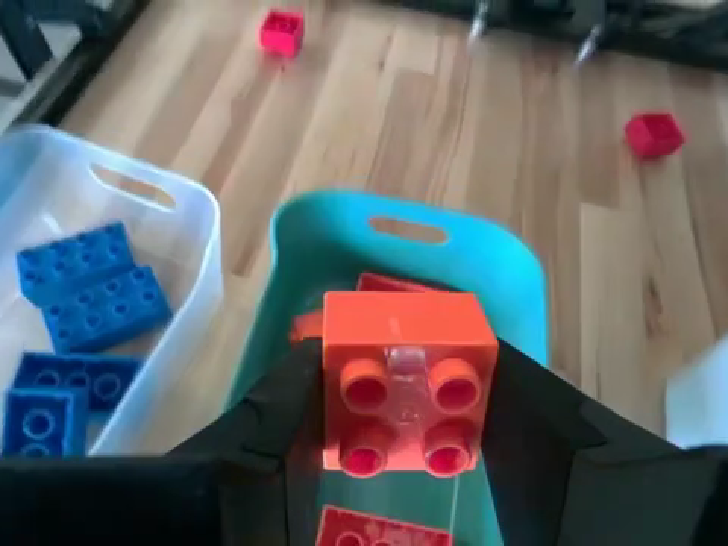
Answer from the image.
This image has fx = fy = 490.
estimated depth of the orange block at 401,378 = 4 inches.
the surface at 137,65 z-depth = 16 inches.
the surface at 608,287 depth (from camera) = 13 inches.
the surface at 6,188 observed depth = 11 inches.
